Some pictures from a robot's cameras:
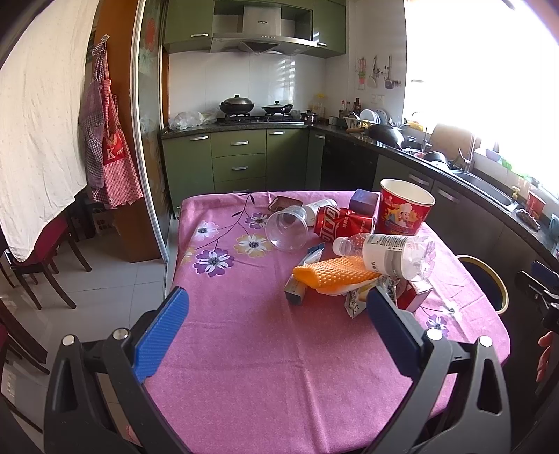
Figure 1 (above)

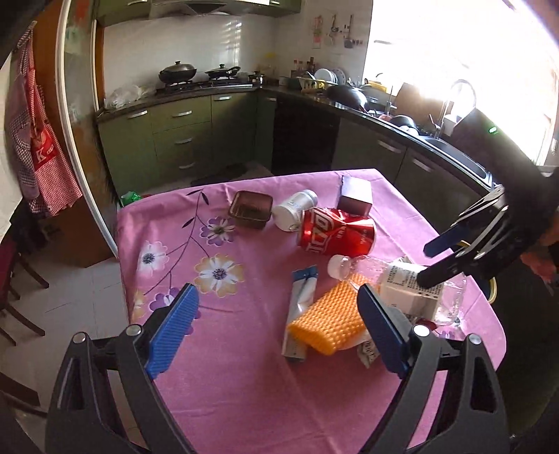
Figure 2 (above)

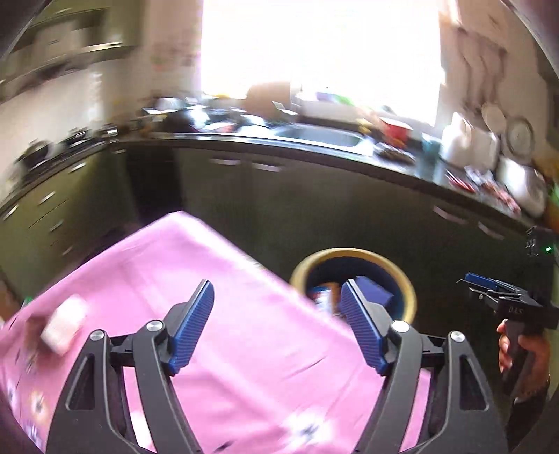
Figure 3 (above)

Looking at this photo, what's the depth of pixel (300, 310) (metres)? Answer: 0.266 metres
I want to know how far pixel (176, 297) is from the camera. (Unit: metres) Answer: 0.270 metres
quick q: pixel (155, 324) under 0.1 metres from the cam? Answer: yep
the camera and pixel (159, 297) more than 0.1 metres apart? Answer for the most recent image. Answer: yep
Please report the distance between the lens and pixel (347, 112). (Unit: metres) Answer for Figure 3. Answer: 0.947 metres
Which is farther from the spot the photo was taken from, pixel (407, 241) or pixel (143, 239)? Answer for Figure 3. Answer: pixel (407, 241)
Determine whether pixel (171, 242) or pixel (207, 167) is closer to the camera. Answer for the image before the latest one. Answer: pixel (171, 242)
